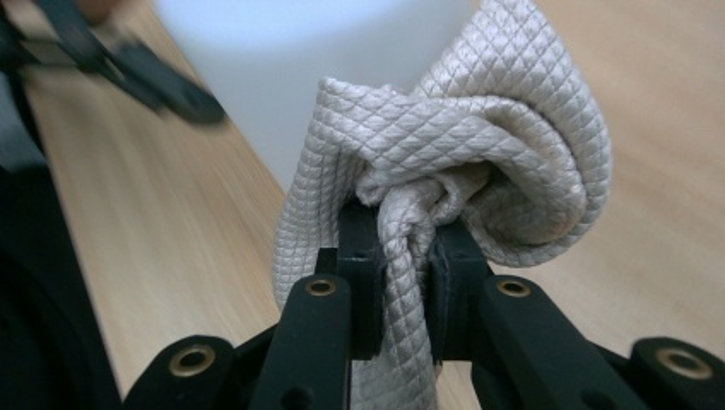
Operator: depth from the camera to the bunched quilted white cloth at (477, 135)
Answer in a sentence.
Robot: I'd estimate 7.5 cm.
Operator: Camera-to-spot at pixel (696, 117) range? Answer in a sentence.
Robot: I'd estimate 17.5 cm.
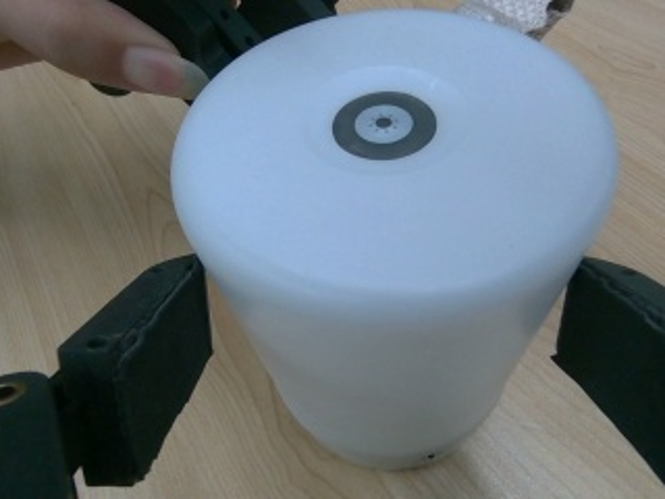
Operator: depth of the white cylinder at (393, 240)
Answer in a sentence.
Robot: I'd estimate 6.3 cm.
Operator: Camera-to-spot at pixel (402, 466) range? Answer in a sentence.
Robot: I'd estimate 15.2 cm.
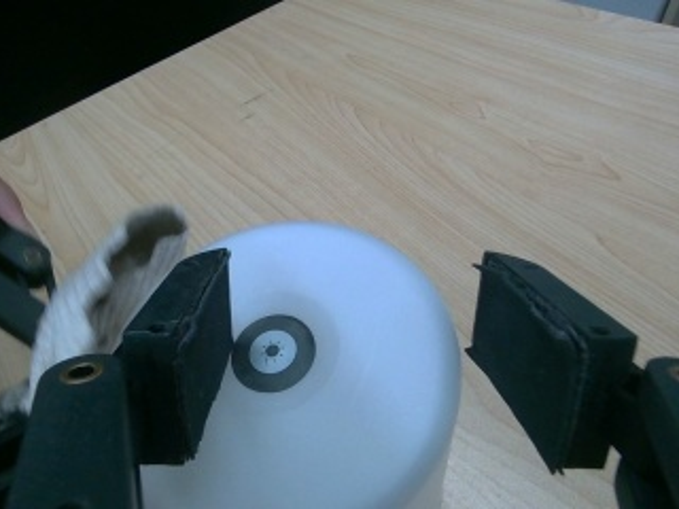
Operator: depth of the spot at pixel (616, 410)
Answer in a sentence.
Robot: I'd estimate 7.0 cm.
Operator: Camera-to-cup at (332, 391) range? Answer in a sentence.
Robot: I'd estimate 9.9 cm.
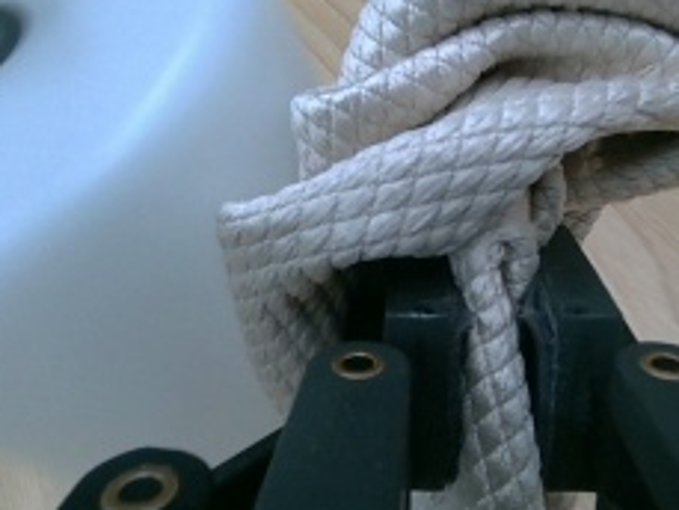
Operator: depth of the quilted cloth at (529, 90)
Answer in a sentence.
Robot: I'd estimate 7.8 cm.
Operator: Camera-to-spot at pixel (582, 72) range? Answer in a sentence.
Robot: I'd estimate 7.7 cm.
